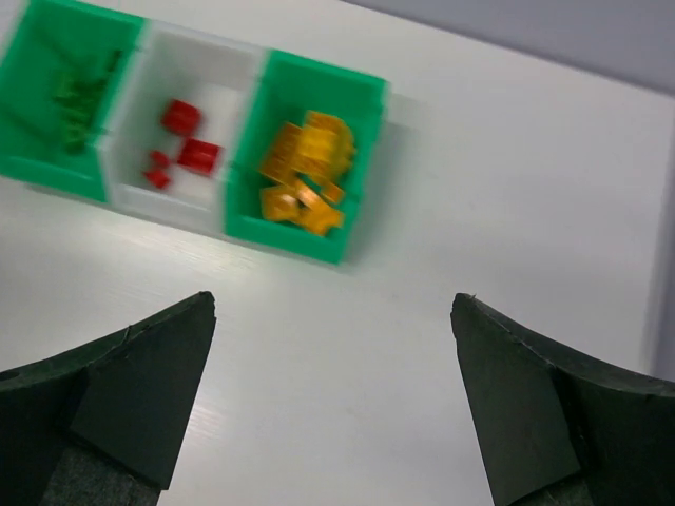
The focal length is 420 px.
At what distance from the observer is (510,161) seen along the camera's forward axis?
467 mm

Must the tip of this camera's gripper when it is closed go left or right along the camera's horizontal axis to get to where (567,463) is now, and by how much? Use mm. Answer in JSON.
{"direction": "right", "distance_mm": 44}

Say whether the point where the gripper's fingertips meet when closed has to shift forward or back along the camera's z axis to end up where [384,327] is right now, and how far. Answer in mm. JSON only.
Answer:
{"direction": "forward", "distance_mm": 280}

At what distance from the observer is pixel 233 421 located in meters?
0.41

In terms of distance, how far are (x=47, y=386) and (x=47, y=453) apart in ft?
0.04

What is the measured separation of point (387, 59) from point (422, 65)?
4.2 cm

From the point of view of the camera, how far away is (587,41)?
0.45 metres

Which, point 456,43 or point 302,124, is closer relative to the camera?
point 302,124

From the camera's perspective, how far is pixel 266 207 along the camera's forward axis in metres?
0.42

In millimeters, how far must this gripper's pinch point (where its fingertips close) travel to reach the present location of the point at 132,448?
75

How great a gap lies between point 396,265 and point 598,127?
0.29 metres

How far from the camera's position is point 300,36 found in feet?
1.60

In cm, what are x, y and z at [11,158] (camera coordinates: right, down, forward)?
(-32.8, -9.0, 40.1)

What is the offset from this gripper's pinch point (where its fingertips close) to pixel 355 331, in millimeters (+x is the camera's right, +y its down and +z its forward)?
(15, 64, 278)

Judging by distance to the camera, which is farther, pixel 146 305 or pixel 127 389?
pixel 146 305

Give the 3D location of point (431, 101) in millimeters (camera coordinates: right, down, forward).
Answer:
(99, -173, 478)

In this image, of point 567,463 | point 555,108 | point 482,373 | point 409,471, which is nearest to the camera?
point 567,463

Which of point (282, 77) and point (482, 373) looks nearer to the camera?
point (482, 373)

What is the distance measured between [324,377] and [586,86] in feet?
1.48

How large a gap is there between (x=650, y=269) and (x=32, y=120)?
0.68m

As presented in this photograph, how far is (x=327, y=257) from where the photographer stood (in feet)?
1.33

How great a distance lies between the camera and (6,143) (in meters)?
0.41

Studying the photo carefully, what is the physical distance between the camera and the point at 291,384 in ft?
1.37

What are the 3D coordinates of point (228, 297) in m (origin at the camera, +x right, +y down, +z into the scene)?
(-0.122, 0.049, 0.430)

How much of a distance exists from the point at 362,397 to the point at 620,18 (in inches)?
18.20

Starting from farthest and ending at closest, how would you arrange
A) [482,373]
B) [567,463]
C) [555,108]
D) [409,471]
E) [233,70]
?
[555,108] → [233,70] → [409,471] → [482,373] → [567,463]

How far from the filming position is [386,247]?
0.45m
